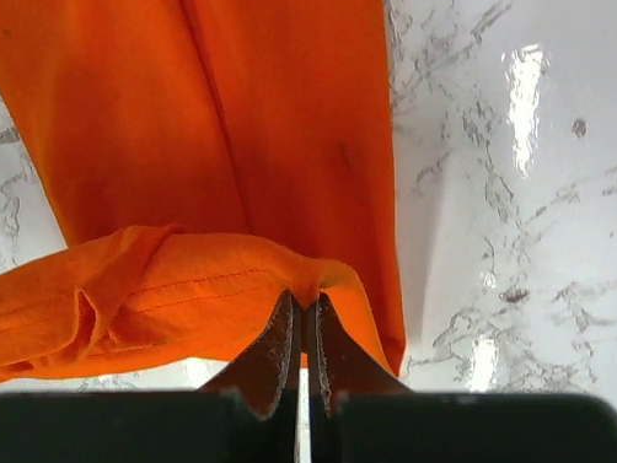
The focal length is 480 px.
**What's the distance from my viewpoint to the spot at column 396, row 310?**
That's 239mm.

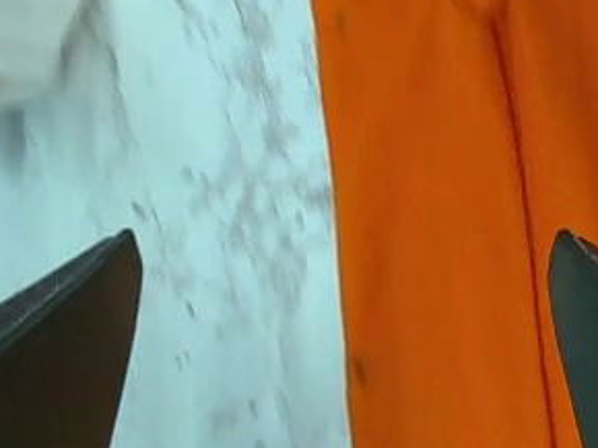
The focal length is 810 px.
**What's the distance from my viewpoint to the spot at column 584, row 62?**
That's 336mm.

